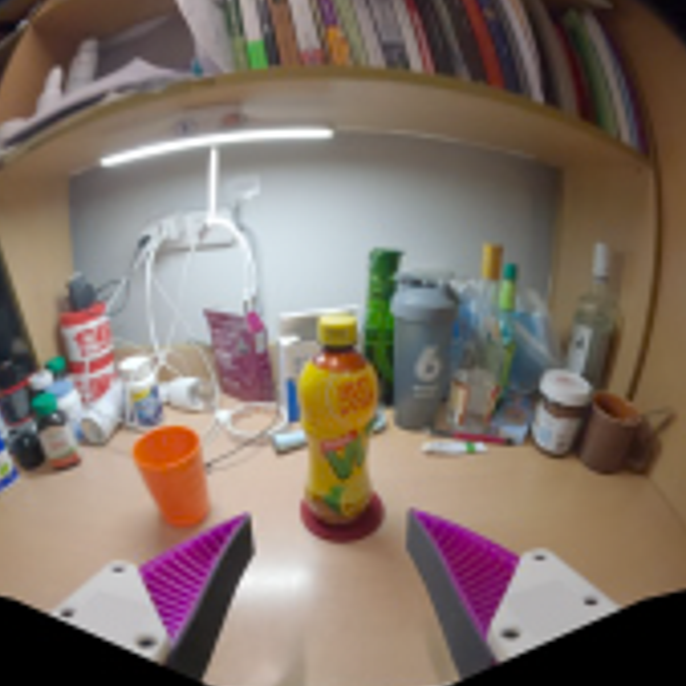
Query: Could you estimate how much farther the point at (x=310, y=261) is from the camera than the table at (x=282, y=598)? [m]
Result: 0.450
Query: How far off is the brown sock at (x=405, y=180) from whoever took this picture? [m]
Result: not found
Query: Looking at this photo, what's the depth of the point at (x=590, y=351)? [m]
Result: 0.464
